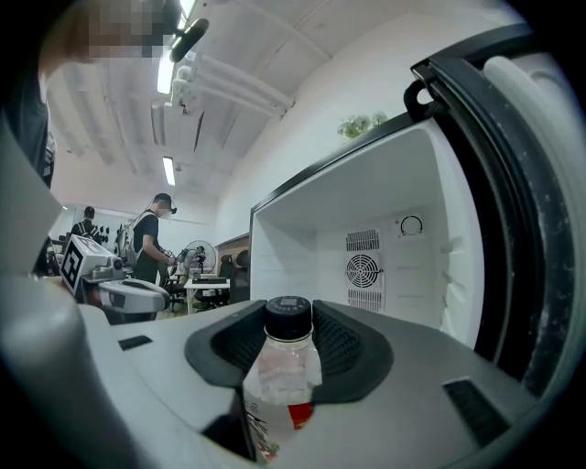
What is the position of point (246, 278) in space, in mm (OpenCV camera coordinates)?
(-358, 365, 1019)

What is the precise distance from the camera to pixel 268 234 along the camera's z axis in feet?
1.23

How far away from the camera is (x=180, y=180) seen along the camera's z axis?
3183 millimetres

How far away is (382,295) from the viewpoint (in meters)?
0.27

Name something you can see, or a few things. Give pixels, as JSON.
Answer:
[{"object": "drink", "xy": [284, 367]}]

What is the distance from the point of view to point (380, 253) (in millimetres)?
292

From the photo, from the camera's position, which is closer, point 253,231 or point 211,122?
point 253,231

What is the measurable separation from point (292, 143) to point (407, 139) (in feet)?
4.38

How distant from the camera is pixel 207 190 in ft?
12.63

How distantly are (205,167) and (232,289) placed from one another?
314.8cm

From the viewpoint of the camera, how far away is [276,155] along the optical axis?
1418 mm

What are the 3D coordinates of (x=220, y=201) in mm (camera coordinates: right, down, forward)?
(-2212, -948, 3889)

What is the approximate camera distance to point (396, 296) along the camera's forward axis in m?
0.25

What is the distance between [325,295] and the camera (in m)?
0.40

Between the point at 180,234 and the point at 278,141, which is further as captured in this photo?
the point at 180,234

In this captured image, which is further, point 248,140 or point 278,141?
point 248,140

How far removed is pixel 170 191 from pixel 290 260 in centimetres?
484.9

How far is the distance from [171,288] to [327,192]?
11.597 feet
